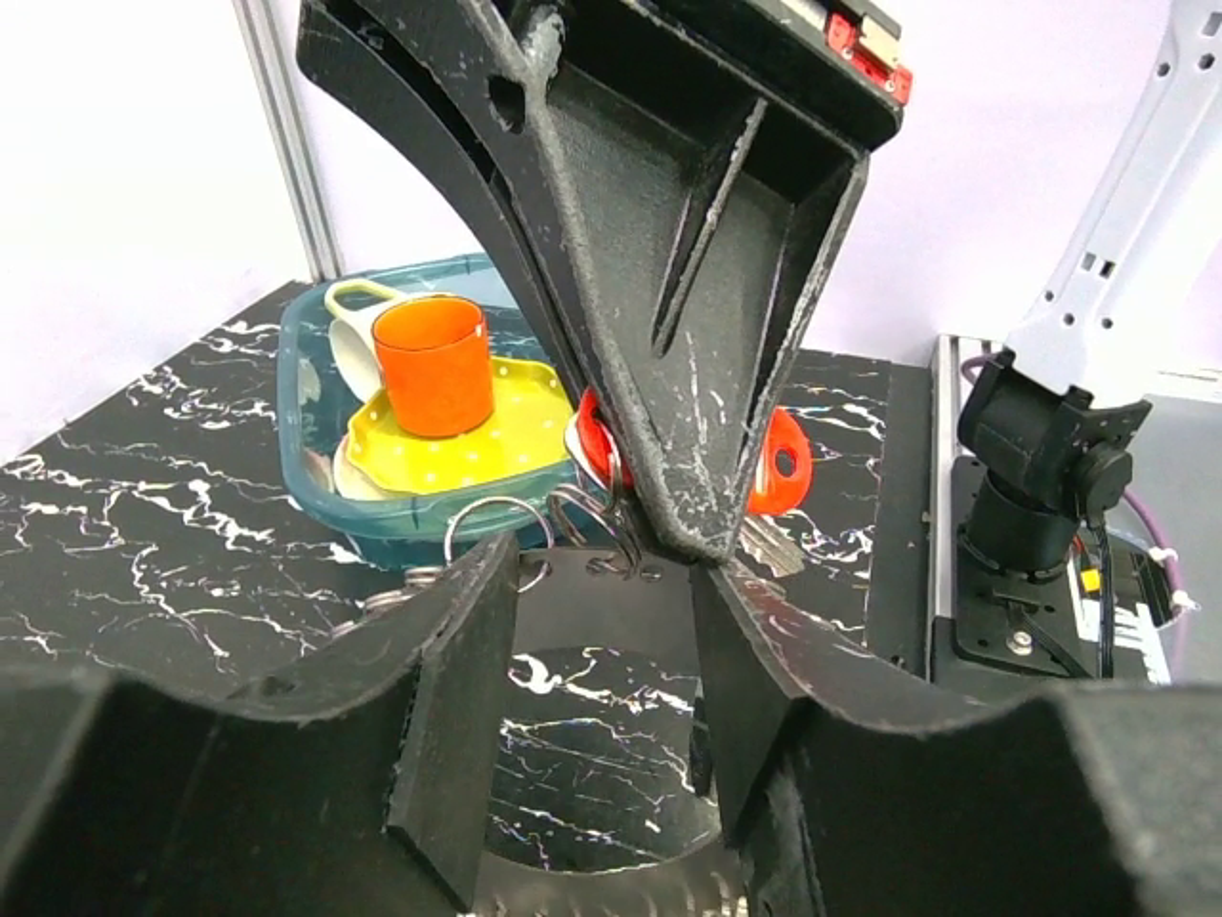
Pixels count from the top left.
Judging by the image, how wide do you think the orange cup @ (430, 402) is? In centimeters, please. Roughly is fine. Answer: Approximately 8 cm.
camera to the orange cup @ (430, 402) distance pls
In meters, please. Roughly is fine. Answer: Approximately 0.57 m.
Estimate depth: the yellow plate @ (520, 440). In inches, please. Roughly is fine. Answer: Approximately 23 in.
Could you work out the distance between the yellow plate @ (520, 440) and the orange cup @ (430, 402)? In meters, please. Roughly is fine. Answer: Approximately 0.08 m.
